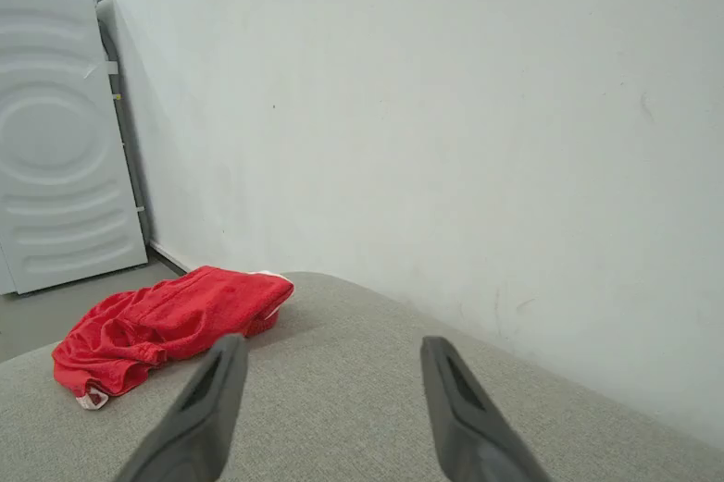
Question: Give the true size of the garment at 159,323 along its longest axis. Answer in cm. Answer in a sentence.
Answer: The true length of the garment at 159,323, not its pixel size, is 22.0 cm.

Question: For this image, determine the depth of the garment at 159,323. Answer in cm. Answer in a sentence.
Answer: The garment at 159,323 lies at roughly 42.1 cm from the camera.

